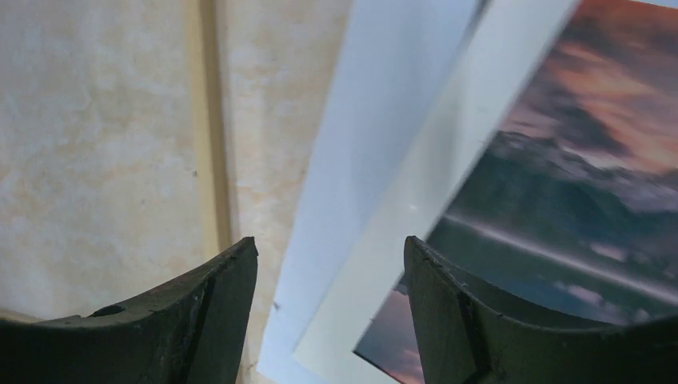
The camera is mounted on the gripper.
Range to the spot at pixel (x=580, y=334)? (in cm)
I'd say 4.3 cm.
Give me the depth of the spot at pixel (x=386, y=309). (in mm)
I'd estimate 242 mm.
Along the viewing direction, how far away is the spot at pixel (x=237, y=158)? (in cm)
About 25.7 cm.
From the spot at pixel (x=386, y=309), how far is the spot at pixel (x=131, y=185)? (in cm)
Somewhere around 23.7 cm.
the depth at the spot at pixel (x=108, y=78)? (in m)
That's 0.278 m.
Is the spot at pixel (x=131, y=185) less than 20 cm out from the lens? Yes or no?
No
